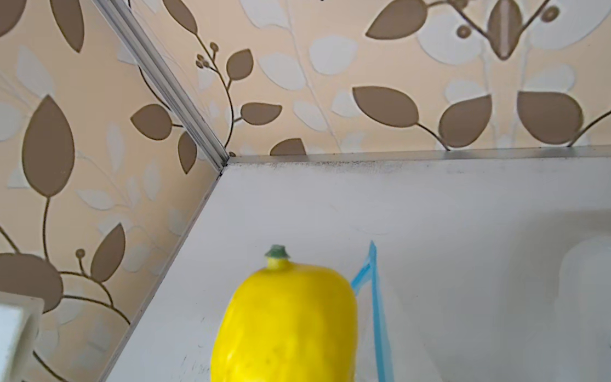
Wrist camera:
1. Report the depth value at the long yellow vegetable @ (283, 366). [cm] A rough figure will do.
7
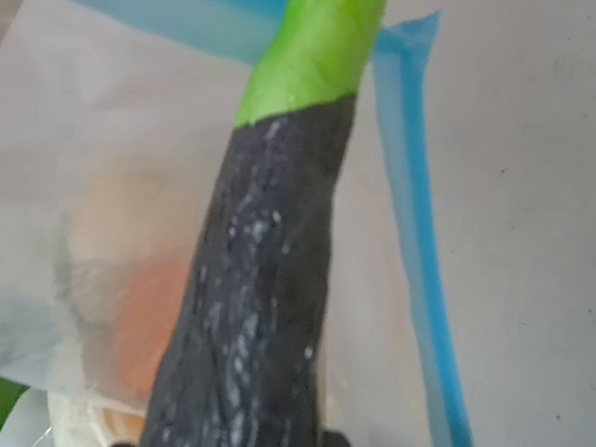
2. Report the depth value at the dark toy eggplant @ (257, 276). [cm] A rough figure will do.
8
